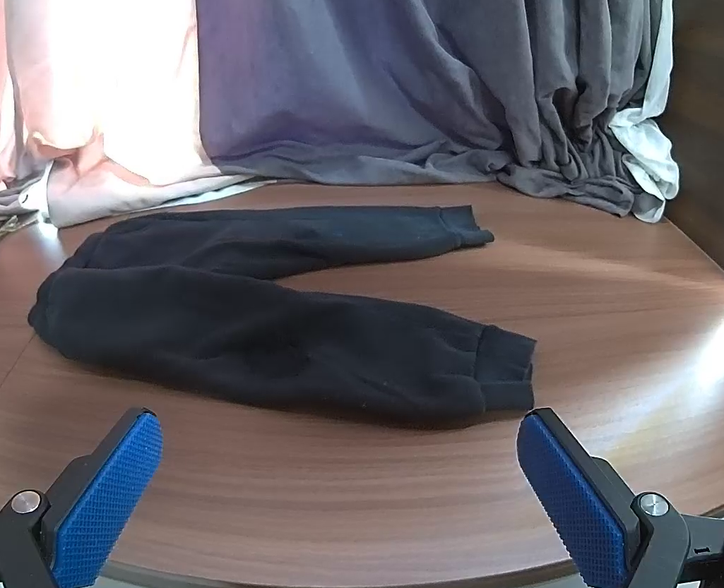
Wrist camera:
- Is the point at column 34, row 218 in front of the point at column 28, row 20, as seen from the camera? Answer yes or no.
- no
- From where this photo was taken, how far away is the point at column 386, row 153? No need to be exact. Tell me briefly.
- 28 inches or so.
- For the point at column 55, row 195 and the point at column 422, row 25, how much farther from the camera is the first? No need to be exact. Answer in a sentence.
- It's 4 inches farther away.
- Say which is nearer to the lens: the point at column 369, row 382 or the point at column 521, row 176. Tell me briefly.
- The point at column 369, row 382.
